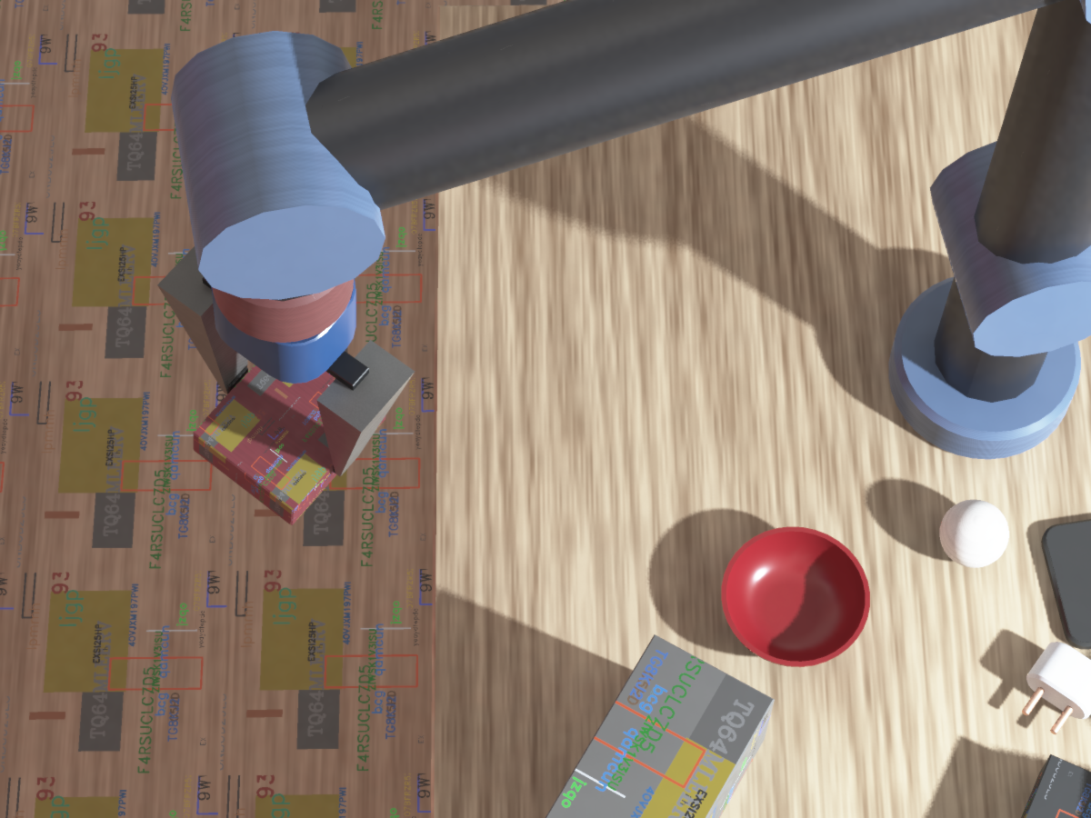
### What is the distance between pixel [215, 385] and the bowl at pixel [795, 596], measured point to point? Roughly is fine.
0.9 m

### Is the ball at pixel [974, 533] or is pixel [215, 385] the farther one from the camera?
pixel [215, 385]

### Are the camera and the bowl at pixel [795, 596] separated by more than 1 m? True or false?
true

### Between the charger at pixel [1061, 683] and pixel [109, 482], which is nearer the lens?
the charger at pixel [1061, 683]

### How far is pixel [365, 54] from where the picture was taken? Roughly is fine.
2.4 m

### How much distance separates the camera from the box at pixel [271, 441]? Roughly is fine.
1.4 m

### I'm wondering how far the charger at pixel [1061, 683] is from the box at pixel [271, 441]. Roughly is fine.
0.5 m

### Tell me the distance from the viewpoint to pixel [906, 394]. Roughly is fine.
1.5 m

